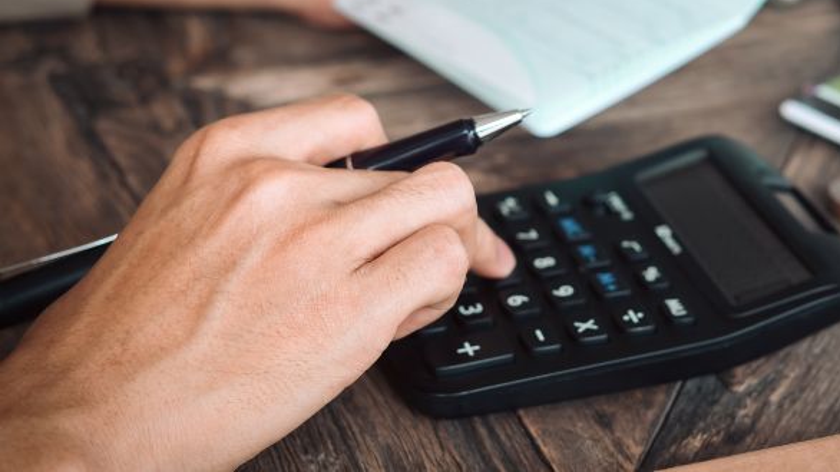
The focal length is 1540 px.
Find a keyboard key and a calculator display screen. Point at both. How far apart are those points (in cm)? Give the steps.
Keyboard key: pixel (469, 353), depth: about 38.9 cm
Calculator display screen: pixel (723, 233), depth: about 43.4 cm
Difference in the image plane: about 7.6 cm
Depth difference = 43.4 - 38.9 = 4.5 cm
Total distance = sqrt(difference in the image plane^2 + depth difference^2) = sqrt(7.6^2 + 4.5^2) = 8.8 cm
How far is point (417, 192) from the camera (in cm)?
38.9
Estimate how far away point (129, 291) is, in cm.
37.8
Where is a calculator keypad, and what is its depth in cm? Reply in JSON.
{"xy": [559, 287], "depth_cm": 41.0}
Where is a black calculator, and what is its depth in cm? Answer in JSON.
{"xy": [635, 284], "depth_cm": 41.4}
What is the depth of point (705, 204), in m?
0.44
